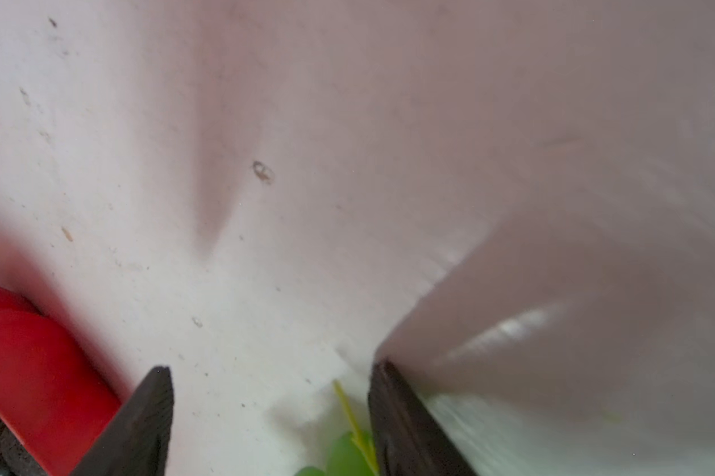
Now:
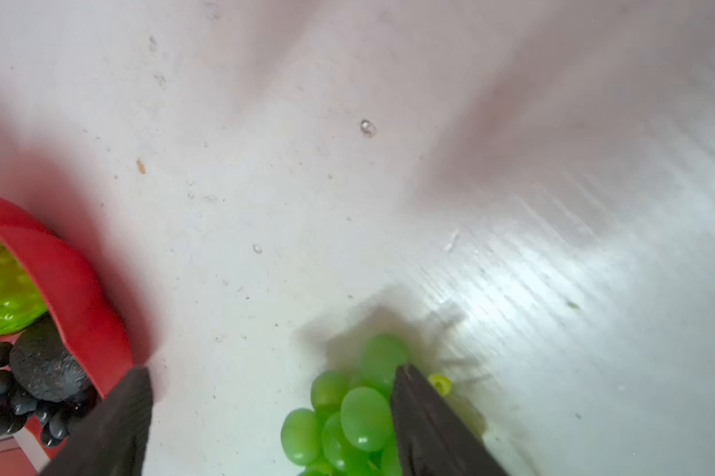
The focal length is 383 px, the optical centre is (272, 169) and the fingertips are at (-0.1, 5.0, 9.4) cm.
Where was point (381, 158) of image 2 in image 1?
[290, 211]
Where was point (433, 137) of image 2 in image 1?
[346, 178]
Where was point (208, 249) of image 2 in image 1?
[153, 320]
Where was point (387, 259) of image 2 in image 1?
[335, 338]
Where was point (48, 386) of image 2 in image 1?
[37, 475]
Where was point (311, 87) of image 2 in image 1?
[185, 126]
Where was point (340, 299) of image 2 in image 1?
[299, 383]
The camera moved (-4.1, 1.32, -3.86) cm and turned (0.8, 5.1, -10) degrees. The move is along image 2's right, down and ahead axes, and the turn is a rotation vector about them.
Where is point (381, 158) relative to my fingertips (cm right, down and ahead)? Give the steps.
In image 1: (290, 211)
Lens distortion: small
With the camera's turn undone = (290, 211) rotated by (-0.8, -5.1, 10) degrees = (248, 216)
Parallax in x = 248 - 381 = -133 px
Pixels from centre = 248 - 272 = -24 px
Depth = (focal length * move right - pixels from centre * move ahead) / parallax = (383 * (-4.1) - (-24) * (-3.86)) / (-133) = (-1570.3 - 92.64) / (-133) = -1662.94 / (-133) = 12.5 cm
Right of the camera = (x - centre x) * depth / focal length = (381 - 272) * 12.5 / 383 = 3.6 cm
Down from the camera = (y - centre y) * depth / focal length = (158 - 169) * 12.5 / 383 = -0.4 cm
Offset = (right, down, depth) - fingertips = (3.6, -0.4, 12.5) - (-0.1, 5.0, 9.4) = (3.7, -5.4, 3.1) cm
Would the fingertips close on that exact spot? no
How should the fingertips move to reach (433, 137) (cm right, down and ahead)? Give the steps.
In image 1: (346, 178)
Lens distortion: small
With the camera's turn undone = (346, 178) rotated by (-0.8, -5.1, 10) degrees = (308, 193)
Parallax in x = 308 - 433 = -125 px
Pixels from centre = 308 - 272 = 36 px
Depth = (focal length * move right - pixels from centre * move ahead) / parallax = (383 * (-4.1) - 36 * (-3.86)) / (-125) = (-1570.3 - (-138.96)) / (-125) = -1431.34 / (-125) = 11.5 cm
Right of the camera = (x - centre x) * depth / focal length = (433 - 272) * 11.5 / 383 = 4.8 cm
Down from the camera = (y - centre y) * depth / focal length = (137 - 169) * 11.5 / 383 = -1.0 cm
Offset = (right, down, depth) - fingertips = (4.8, -1.0, 11.5) - (-0.1, 5.0, 9.4) = (4.9, -6.0, 2.1) cm
Would the fingertips close on that exact spot? no
